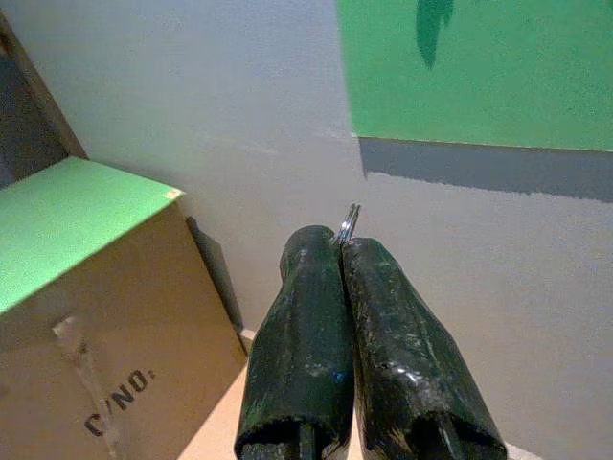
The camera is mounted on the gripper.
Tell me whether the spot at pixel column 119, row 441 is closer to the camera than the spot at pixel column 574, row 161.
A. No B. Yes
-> A
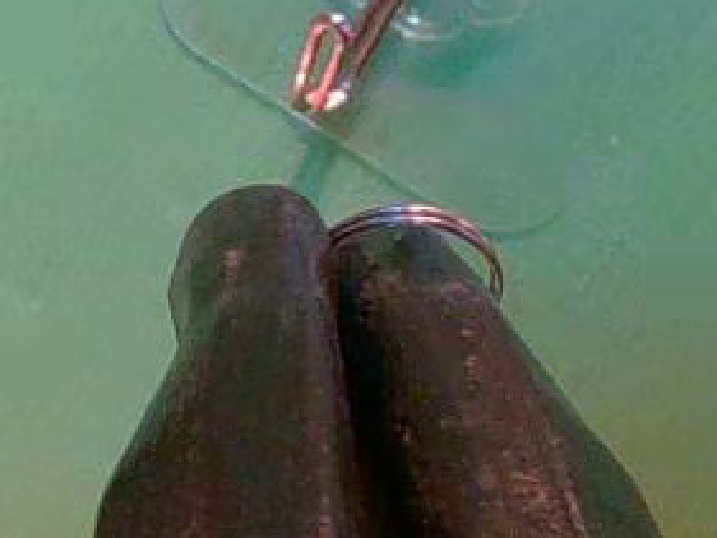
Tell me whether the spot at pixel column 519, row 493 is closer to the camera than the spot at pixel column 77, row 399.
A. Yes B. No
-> A
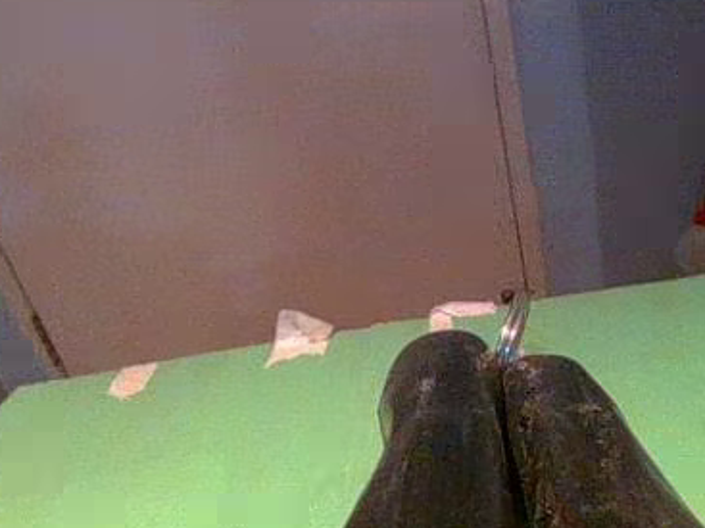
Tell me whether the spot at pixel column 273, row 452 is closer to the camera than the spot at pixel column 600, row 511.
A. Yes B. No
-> B
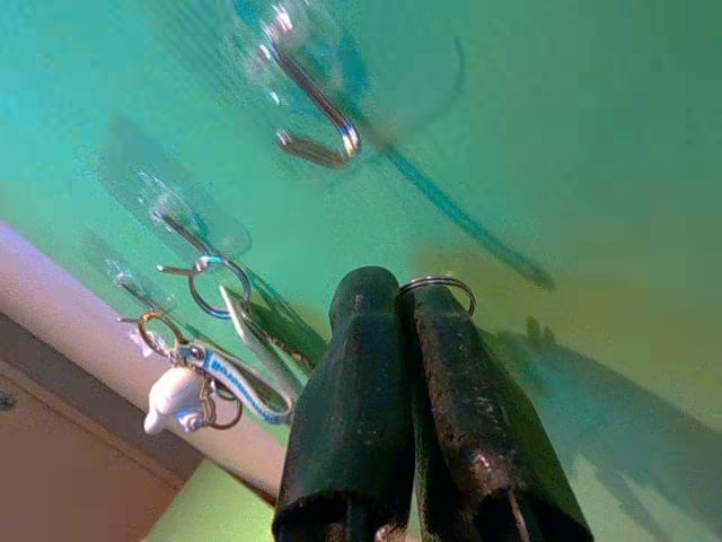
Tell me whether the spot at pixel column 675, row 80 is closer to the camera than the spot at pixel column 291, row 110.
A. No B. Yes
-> B
